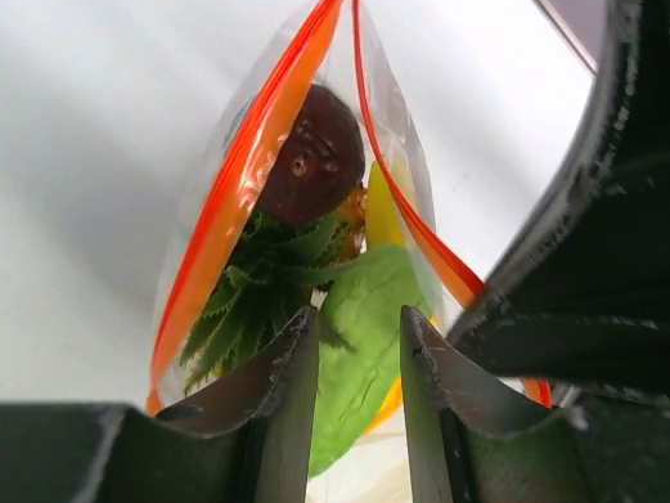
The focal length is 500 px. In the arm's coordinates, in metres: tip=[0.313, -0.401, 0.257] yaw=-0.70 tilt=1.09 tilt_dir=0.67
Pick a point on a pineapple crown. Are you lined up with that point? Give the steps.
Pineapple crown: at (251, 293)
Where the gripper would land if lowered vertically: (242, 322)
Error right in the image ≈ -0.021 m
Error up in the image ≈ 0.008 m
Image right, in the arm's axes = (cos(yaw), sin(yaw)) = (cos(-0.70), sin(-0.70)) = (0.765, -0.644)
Image up, in the arm's axes = (-sin(yaw), cos(yaw)) = (0.644, 0.765)
Move = error right × image right + error up × image up = -0.021 × (0.765, -0.644) + 0.008 × (0.644, 0.765) = (-0.011, 0.020) m
New position = tip + move = (0.313, -0.401) + (-0.011, 0.020) = (0.302, -0.381) m
Length of the move = √((-0.011)² + 0.020²) = 0.023 m
Lined up (within 0.02 m)? 0.023 ≥ 0.02, so no
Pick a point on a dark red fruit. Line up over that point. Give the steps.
Dark red fruit: at (311, 157)
Where the gripper would land if lowered vertically: (242, 322)
Error right in the image ≈ -0.010 m, ignoring height (the point only appears right of the landing spot because of the viewpoint)
Error up in the image ≈ 0.049 m
Image right, in the arm's axes = (cos(yaw), sin(yaw)) = (cos(-0.70), sin(-0.70)) = (0.765, -0.644)
Image up, in the arm's axes = (-sin(yaw), cos(yaw)) = (0.644, 0.765)
Move = error right × image right + error up × image up = -0.010 × (0.765, -0.644) + 0.049 × (0.644, 0.765) = (0.024, 0.044) m
New position = tip + move = (0.313, -0.401) + (0.024, 0.044) = (0.337, -0.357) m
Length of the move = √(0.024² + 0.044²) = 0.050 m
Lined up to begin with (within 0.02 m)? 0.050 ≥ 0.02, so no
